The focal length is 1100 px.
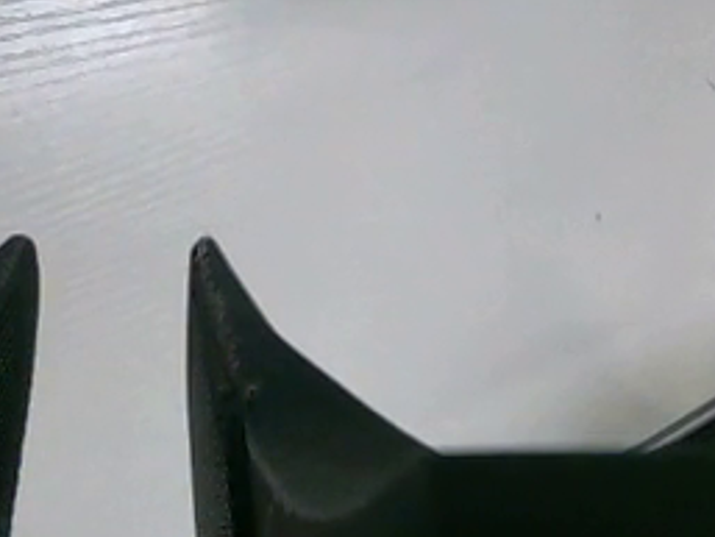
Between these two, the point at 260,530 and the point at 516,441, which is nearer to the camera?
the point at 260,530

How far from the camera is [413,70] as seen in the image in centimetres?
34.2

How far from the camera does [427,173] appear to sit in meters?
0.38

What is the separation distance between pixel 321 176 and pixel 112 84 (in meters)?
0.09

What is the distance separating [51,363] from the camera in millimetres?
306

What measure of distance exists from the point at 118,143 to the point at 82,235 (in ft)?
0.09

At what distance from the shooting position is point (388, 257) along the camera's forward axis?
0.39m

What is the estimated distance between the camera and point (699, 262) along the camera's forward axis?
575 millimetres

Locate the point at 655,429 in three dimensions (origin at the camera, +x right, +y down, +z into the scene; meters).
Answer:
(0.161, 0.087, 0.663)

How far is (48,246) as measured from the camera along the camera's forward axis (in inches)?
11.05

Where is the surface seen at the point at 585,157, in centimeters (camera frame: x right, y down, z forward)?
(8.6, -4.4, 44.2)

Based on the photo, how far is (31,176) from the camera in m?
0.26

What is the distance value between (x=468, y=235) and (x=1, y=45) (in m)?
0.22

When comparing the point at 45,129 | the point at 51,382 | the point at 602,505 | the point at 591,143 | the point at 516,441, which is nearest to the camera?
the point at 602,505

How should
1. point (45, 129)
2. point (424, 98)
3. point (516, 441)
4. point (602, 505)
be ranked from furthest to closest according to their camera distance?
point (516, 441)
point (424, 98)
point (45, 129)
point (602, 505)

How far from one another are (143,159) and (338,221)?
8.9 cm

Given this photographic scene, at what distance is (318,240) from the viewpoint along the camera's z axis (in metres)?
0.36

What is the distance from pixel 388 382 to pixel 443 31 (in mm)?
152

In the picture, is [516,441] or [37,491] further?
[516,441]

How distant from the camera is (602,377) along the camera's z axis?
1.879 feet

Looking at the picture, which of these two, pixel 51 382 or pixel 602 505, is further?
pixel 51 382

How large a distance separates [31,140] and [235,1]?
6.4 centimetres

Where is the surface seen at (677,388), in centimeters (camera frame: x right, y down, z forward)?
(17.1, 6.3, 65.1)
